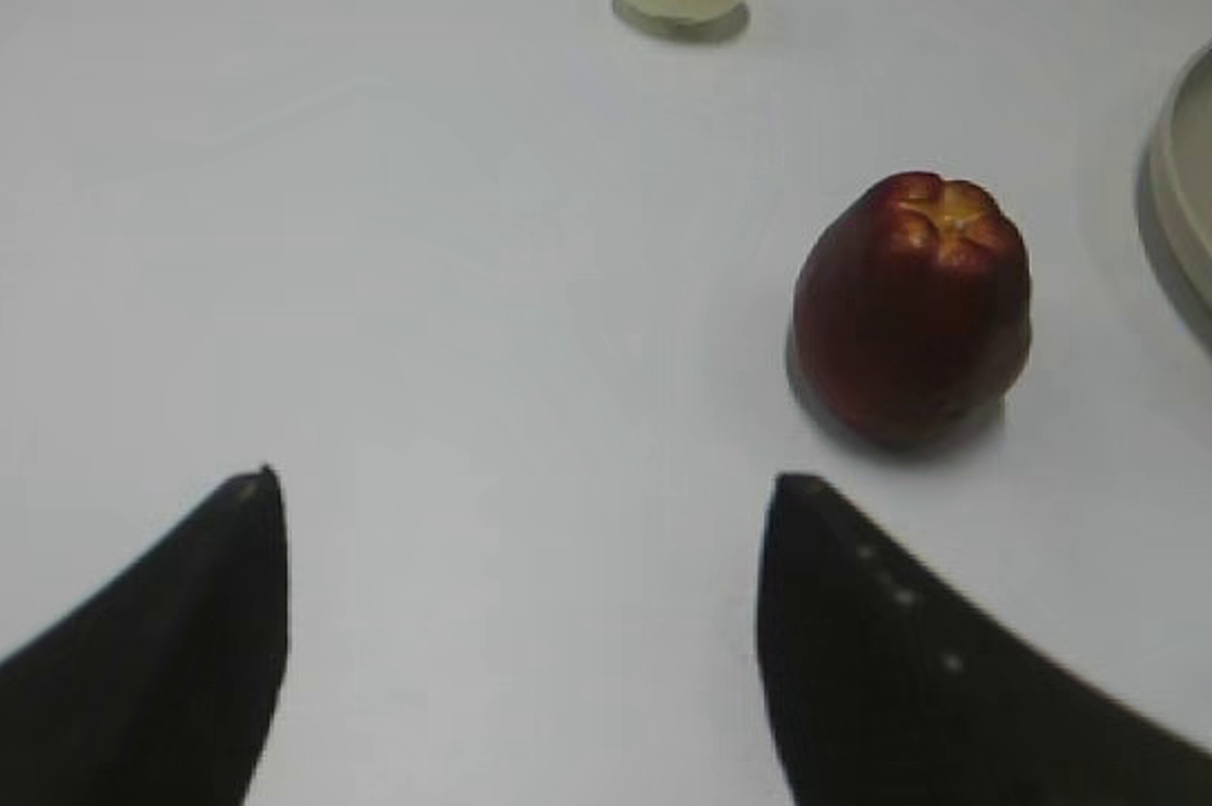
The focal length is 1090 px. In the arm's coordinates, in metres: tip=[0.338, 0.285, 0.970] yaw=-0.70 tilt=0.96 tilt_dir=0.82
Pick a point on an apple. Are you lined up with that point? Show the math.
Apple: pixel (912, 306)
Going straight down, the gripper lands: below the picture
Gap right in the picture ≈ 0.127 m
Gap up in the picture ≈ 0.133 m
Picture right, in the arm's axes = (cos(yaw), sin(yaw)) = (cos(-0.70), sin(-0.70)) = (0.765, -0.644)
Picture up, in the arm's axes = (-sin(yaw), cos(yaw)) = (0.644, 0.765)
Move = gap right · picture right + gap up · picture up = 0.127 · (0.765, -0.644) + 0.133 · (0.644, 0.765) = (0.183, 0.020) m
Goal = tip + move = (0.338, 0.285) + (0.183, 0.020) = (0.521, 0.305) m
Length of the move = √(0.183² + 0.020²) = 0.184 m
Lined up (within 0.02 m)? 0.184 ≥ 0.02, so no
